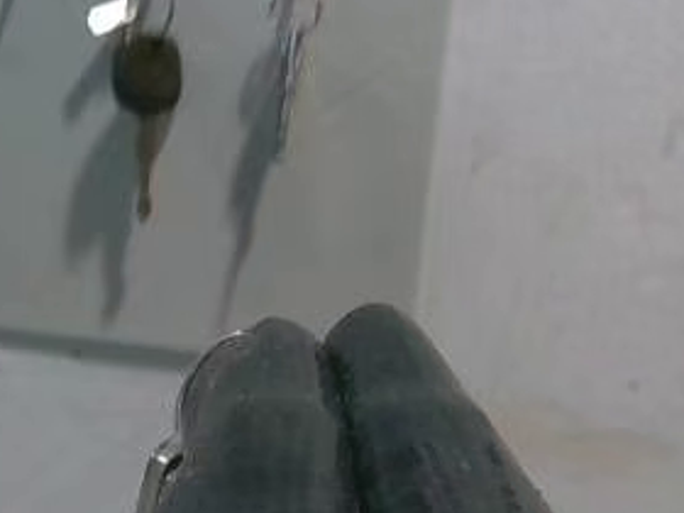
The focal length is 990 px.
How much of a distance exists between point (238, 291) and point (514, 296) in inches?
4.90

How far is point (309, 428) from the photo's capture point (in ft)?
0.233

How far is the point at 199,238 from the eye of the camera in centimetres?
44.7

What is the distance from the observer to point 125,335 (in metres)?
0.458

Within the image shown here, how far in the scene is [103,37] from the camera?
1.425 feet

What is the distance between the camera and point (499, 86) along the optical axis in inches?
17.16

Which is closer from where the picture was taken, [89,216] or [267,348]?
[267,348]

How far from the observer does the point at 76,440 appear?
18.51 inches

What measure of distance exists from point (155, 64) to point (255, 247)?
0.304 feet

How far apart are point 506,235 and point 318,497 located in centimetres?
38.8

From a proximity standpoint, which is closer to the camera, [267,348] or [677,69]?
[267,348]

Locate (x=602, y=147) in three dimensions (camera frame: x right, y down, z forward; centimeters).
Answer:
(11.0, -4.6, 43.9)

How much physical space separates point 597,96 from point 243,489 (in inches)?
15.67

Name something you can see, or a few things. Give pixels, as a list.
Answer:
- metal key ring (157,455)

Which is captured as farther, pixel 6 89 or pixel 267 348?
pixel 6 89

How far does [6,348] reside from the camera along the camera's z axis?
0.465 m

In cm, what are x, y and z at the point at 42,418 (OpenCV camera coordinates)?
(-14.9, 8.1, 47.0)

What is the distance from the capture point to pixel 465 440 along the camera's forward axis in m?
0.071
